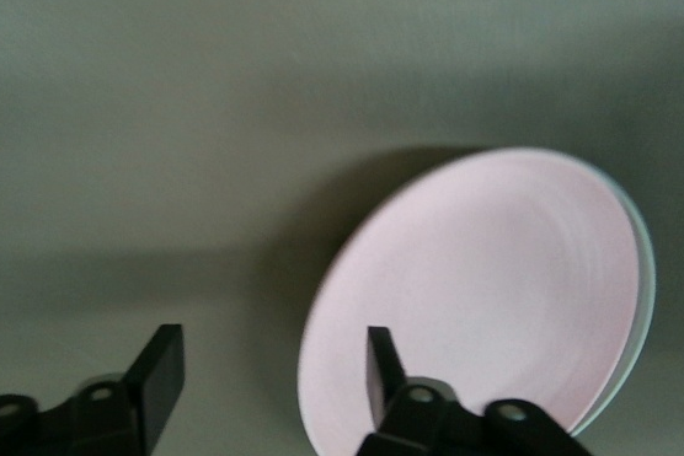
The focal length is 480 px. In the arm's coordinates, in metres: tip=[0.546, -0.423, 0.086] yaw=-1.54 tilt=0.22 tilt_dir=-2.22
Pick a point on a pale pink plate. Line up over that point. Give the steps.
Pale pink plate: at (484, 294)
Going straight down, the gripper lands at: (254, 274)
Gap right in the image ≈ 0.119 m
Gap up in the image ≈ -0.016 m
Image right, in the arm's axes = (cos(yaw), sin(yaw)) = (cos(-1.54), sin(-1.54)) = (0.031, -1.000)
Image up, in the arm's axes = (-sin(yaw), cos(yaw)) = (1.000, 0.031)
Move = gap right × image right + gap up × image up = 0.119 × (0.031, -1.000) + (-0.016) × (1.000, 0.031) = (-0.012, -0.119) m
Goal = tip + move = (0.546, -0.423) + (-0.012, -0.119) = (0.534, -0.542) m
Distance to move = √((-0.012)² + (-0.119)²) = 0.120 m
Lined up before moving (within 0.02 m)? 0.120 ≥ 0.02, so no
